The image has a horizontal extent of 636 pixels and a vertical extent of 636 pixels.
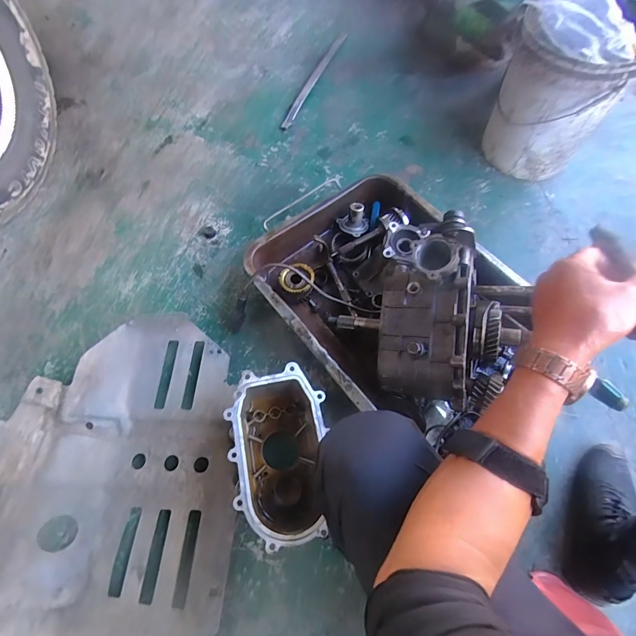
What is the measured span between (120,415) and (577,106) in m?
1.192

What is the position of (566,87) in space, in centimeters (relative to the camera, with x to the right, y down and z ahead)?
(54.0, -50.0, 77.0)

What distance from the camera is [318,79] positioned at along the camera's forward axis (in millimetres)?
1166

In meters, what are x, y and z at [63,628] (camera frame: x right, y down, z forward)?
(-0.396, 0.483, 0.552)

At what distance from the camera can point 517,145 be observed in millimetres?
928

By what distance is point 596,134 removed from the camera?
3.266 ft

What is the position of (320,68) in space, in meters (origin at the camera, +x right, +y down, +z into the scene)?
(0.007, -0.812, 1.156)

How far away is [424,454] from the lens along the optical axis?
334 millimetres

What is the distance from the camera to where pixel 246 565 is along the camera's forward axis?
614 mm

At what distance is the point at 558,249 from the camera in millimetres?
889

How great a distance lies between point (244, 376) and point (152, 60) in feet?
4.090

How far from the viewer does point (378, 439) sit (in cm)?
34.2

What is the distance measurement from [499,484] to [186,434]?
60.0cm

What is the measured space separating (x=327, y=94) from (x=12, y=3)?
2.666ft

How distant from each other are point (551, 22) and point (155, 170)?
1.052 metres

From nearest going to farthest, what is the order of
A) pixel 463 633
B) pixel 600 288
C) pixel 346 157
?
pixel 463 633 → pixel 600 288 → pixel 346 157

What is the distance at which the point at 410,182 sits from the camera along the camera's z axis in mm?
1024

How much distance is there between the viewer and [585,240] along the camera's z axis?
899 millimetres

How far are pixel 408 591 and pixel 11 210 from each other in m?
1.175

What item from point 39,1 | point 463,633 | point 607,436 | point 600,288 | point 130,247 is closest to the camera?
point 463,633

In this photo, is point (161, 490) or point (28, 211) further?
point (28, 211)

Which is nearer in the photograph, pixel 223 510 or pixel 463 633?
pixel 463 633

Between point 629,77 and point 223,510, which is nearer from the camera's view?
point 223,510
